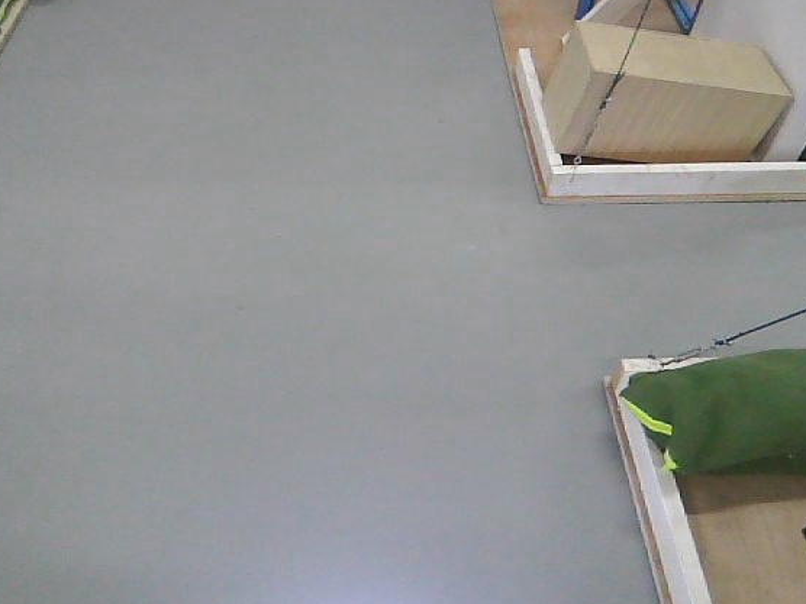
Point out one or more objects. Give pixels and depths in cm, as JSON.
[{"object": "beige wooden box", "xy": [611, 90], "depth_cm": 164.8}, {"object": "large green sandbag", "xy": [737, 412], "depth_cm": 122.6}, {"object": "white wooden border", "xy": [655, 493], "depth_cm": 124.0}, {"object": "white L-shaped wooden border", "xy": [706, 177], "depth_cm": 177.2}]
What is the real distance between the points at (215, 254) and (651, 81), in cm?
110.3
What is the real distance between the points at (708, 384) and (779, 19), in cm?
98.3
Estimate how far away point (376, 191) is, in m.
1.838
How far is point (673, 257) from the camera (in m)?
1.700
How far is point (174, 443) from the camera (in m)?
1.406
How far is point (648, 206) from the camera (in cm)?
178.7
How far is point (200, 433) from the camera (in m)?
1.403
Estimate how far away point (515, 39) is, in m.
2.274
